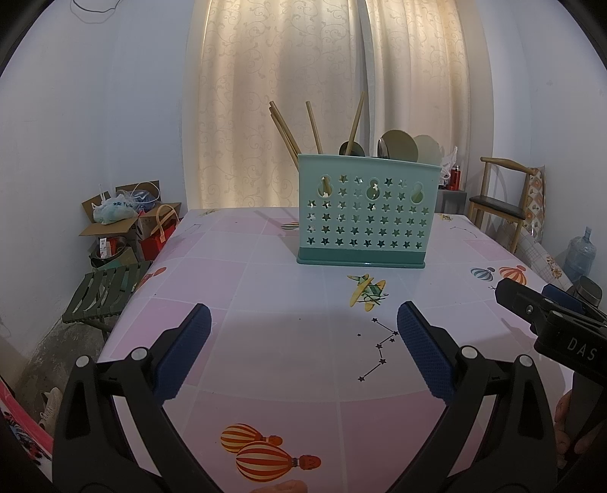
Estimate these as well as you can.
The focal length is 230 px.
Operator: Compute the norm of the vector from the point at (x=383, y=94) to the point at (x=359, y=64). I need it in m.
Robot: About 0.270 meters
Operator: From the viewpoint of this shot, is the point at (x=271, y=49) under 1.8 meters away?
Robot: Yep
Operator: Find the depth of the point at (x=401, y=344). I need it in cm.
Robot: About 18.1 centimeters
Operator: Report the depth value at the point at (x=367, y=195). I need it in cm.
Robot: About 27.5 centimeters
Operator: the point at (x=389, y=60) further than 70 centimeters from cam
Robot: Yep
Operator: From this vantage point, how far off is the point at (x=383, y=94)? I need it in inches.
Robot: About 50.8 inches
